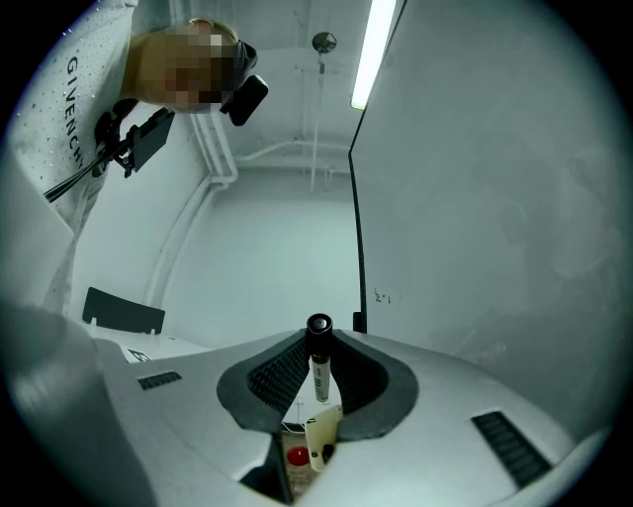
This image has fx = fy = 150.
Question: How far back from the lens is the spot at (222,304)? In m, please. Return JSON.
Answer: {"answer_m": 1.44}

Question: How far away from the viewer does the spot at (185,267) sit? In m, please. Return JSON.
Answer: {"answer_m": 1.56}

Question: What's the range from the camera to the spot at (201,185)? In m, please. Return JSON.
Answer: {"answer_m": 1.63}

Question: What distance is the spot at (370,289) from the camera at? In m, please. Return JSON.
Answer: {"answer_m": 0.27}

Question: camera to the spot at (342,190) distance pls
In m, please. Return JSON.
Answer: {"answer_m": 2.15}

Question: Is the spot at (292,225) nearer to the camera than the spot at (419,141), or the other way round? Return JSON.
Answer: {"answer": "spot at (419,141)"}

Question: Find the real distance, not the image one, between the spot at (342,190) and the spot at (185,267). In m, please. Return JSON.
Answer: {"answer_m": 2.44}

